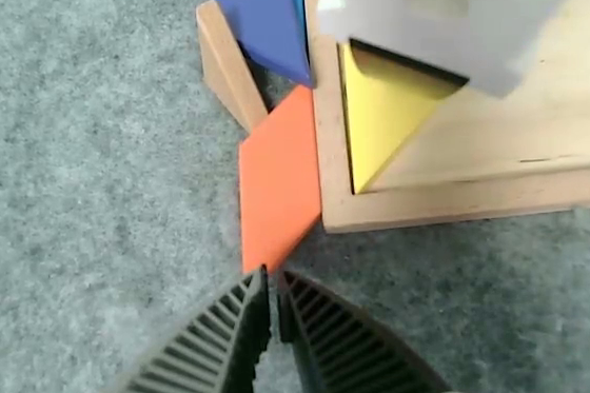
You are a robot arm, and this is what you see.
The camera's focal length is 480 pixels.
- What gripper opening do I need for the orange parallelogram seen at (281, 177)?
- About 0.9in
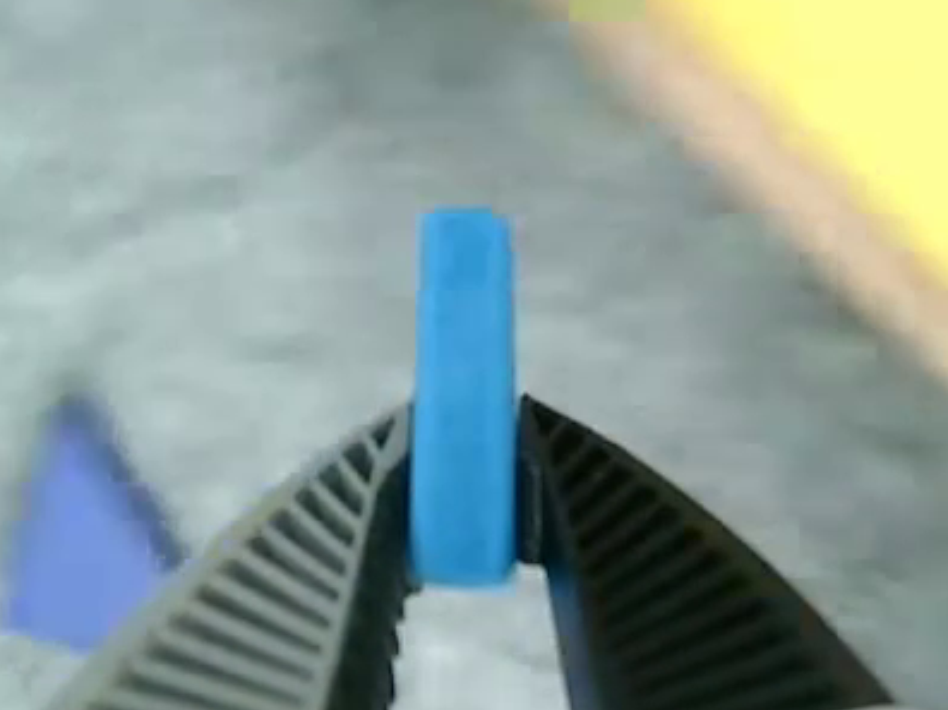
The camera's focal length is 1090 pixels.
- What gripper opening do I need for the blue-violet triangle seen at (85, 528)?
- About 1.2in
